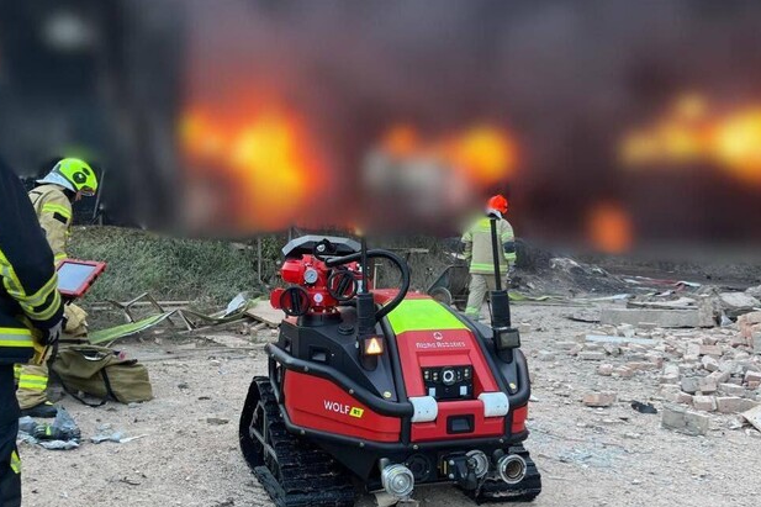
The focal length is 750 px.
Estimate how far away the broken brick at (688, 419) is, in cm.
505.5
